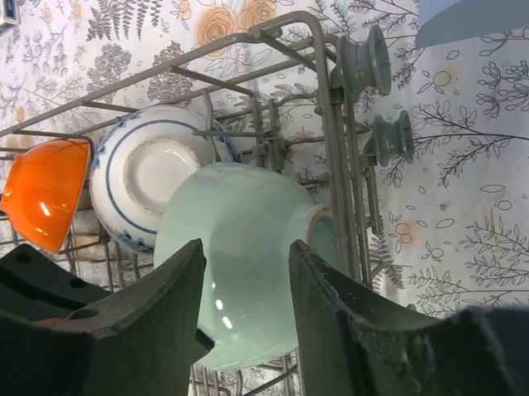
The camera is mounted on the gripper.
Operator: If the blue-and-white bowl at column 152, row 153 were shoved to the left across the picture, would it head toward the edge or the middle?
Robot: the edge
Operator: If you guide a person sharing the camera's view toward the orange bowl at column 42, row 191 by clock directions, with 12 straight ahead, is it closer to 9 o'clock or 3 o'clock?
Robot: 9 o'clock
